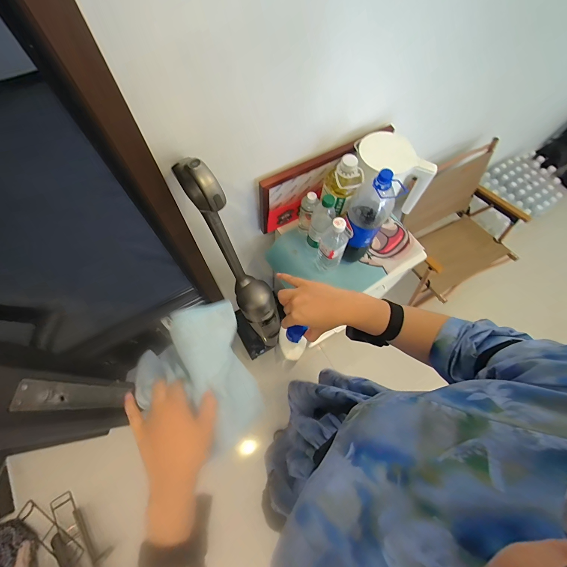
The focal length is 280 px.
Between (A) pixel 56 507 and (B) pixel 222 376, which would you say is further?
(A) pixel 56 507

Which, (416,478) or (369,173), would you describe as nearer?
(416,478)

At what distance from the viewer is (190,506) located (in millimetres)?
294

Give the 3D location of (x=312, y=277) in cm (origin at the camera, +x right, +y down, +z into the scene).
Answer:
(9.1, -1.8, 88.5)

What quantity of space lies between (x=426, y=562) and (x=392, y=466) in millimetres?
77

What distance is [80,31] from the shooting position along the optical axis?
332 mm

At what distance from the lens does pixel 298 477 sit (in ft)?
1.448

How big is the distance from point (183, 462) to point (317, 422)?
24.3 cm

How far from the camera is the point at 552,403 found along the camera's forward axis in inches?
7.95

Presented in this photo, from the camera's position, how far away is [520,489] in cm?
17.8

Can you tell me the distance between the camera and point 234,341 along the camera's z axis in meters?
1.419

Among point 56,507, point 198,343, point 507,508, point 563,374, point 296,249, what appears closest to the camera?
point 507,508

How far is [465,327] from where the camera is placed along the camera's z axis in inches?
15.24

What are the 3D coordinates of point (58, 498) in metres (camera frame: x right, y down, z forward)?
(-0.995, 0.947, 1.239)

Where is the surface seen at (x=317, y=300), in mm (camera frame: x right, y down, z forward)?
(50, 26, 416)

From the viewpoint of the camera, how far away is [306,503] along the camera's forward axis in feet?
0.882

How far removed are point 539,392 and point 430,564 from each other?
14.3 cm

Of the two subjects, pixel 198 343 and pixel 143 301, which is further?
pixel 143 301

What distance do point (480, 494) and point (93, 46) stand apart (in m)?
0.595

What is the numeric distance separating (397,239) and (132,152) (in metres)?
0.768

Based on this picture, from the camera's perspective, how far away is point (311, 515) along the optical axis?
0.842 ft

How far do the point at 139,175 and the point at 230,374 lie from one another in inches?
15.68

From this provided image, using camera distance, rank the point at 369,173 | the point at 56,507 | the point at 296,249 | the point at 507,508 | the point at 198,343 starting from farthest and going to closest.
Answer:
1. the point at 56,507
2. the point at 296,249
3. the point at 369,173
4. the point at 198,343
5. the point at 507,508
